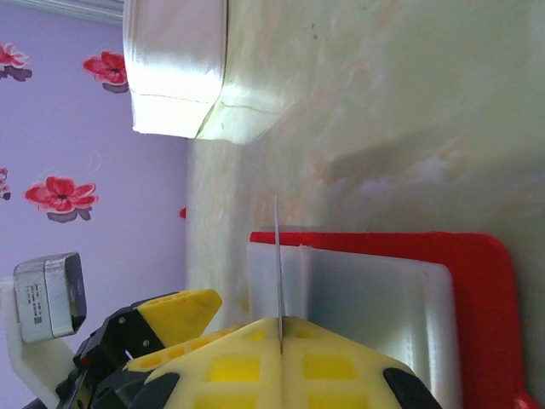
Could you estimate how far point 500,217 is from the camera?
Approximately 6.7 centimeters
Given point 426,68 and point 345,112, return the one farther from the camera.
Point 345,112
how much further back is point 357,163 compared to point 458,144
Approximately 3.8 centimeters
